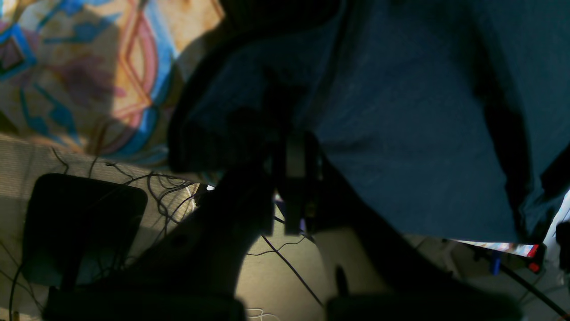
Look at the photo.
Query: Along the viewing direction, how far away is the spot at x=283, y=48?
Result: 3.8 inches.
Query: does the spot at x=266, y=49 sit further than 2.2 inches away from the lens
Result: Yes.
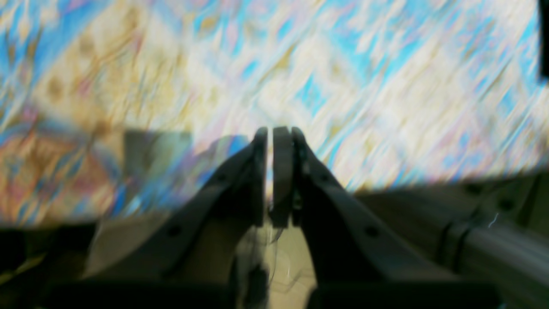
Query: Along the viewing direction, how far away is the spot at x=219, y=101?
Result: 6.7 inches.
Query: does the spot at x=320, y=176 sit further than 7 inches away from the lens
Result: No.
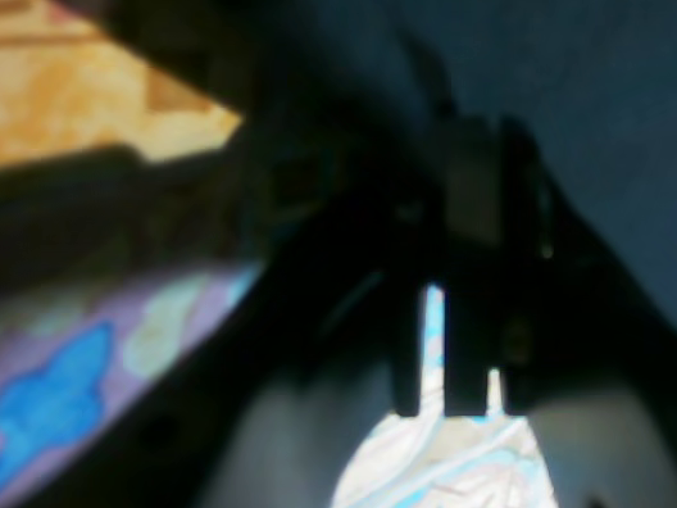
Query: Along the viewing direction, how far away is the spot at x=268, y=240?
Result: 4.3 inches.
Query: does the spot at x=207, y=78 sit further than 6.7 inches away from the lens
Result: No.
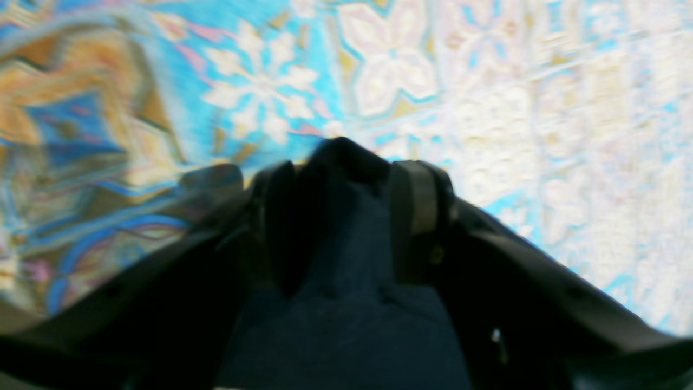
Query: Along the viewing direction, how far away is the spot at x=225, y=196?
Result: 6.4 inches.
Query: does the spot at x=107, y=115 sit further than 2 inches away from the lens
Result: Yes.
